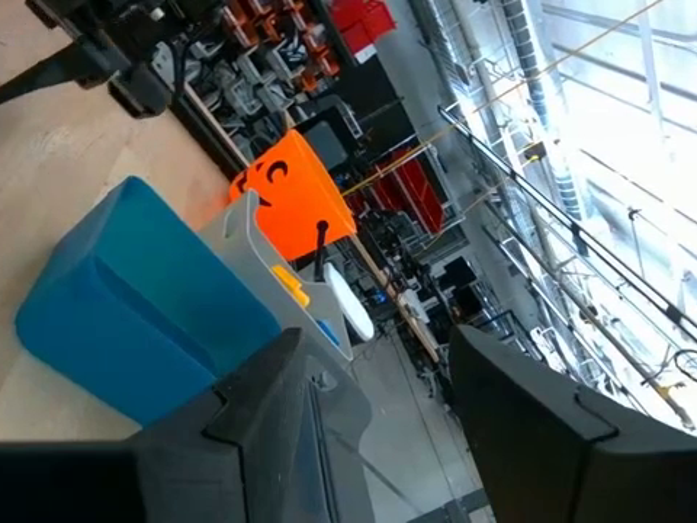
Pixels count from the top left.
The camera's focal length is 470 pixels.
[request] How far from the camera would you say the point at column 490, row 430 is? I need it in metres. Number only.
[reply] 0.082
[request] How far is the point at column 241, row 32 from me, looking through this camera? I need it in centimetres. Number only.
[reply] 197.9
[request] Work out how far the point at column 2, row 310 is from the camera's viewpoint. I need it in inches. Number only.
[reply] 9.4
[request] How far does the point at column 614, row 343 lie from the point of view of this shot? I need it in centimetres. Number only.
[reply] 404.1
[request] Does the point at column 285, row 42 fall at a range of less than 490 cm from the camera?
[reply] Yes.
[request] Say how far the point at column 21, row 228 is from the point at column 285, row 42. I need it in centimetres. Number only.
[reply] 192.5
